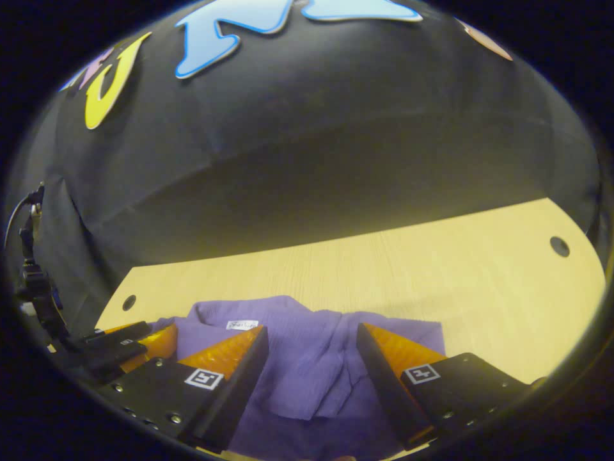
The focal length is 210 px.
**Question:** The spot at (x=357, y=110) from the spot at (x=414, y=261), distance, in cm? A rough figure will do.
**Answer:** 23 centimeters

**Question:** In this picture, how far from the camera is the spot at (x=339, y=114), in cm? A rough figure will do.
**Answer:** 21 centimeters

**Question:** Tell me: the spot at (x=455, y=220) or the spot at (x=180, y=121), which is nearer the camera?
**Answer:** the spot at (x=180, y=121)

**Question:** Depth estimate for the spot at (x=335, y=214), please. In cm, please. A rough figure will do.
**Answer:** 31 centimeters

